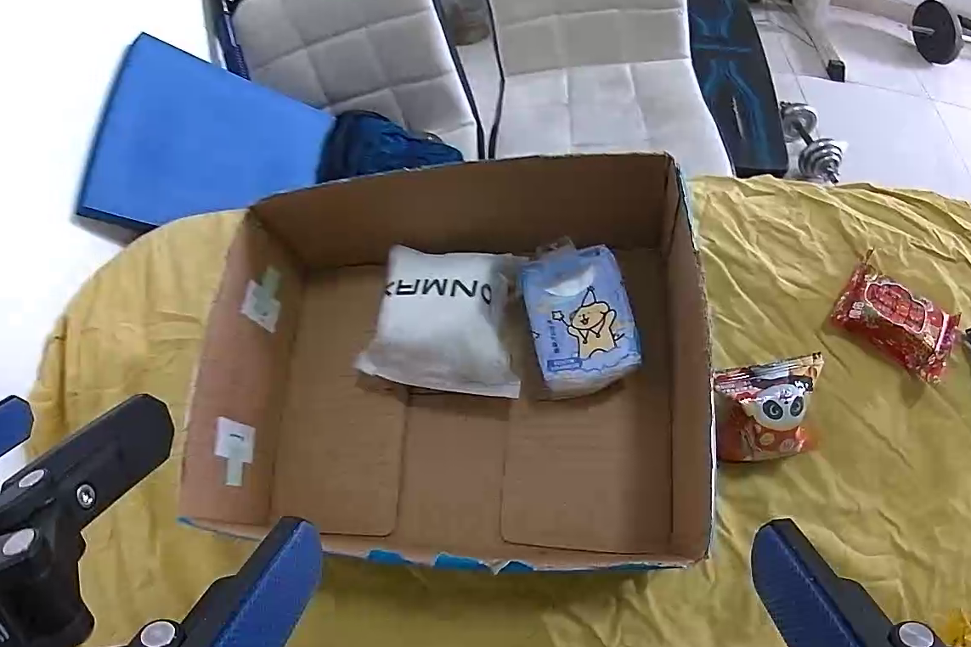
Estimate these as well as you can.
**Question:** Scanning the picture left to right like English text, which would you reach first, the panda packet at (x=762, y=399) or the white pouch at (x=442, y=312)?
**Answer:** the white pouch

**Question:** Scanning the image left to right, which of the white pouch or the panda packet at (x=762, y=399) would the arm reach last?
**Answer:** the panda packet

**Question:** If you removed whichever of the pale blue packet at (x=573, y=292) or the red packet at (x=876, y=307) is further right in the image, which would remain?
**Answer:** the pale blue packet

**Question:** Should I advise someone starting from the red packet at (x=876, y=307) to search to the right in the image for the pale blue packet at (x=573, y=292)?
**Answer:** no

